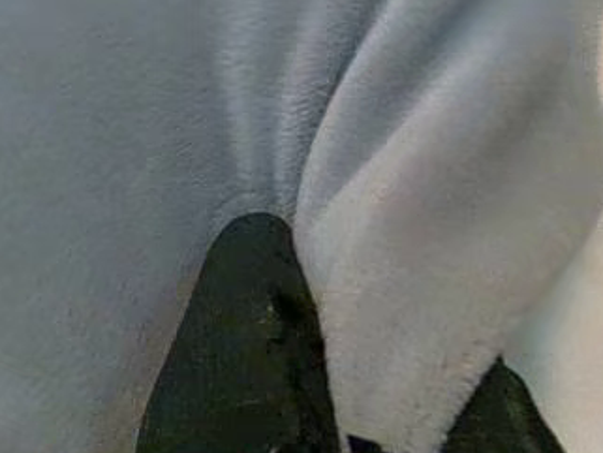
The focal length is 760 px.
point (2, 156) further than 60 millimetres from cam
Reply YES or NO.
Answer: YES.
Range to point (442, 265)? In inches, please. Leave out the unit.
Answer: 3.1
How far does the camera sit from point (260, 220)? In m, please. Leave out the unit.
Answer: 0.086
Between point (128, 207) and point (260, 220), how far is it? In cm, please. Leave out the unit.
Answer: 1.9
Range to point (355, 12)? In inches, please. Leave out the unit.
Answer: 4.1
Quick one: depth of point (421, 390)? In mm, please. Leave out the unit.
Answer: 67
